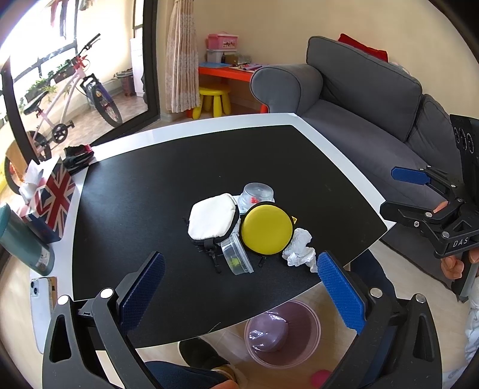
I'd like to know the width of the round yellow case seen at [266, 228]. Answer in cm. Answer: 8 cm
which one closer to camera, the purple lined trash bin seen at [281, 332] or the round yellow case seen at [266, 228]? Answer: the round yellow case
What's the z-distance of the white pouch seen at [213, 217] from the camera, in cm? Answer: 26 cm
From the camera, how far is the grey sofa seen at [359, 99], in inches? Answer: 32 in
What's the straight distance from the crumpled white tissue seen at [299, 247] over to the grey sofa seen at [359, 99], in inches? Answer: 42 in
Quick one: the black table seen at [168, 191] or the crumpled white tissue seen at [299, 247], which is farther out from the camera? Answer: the black table
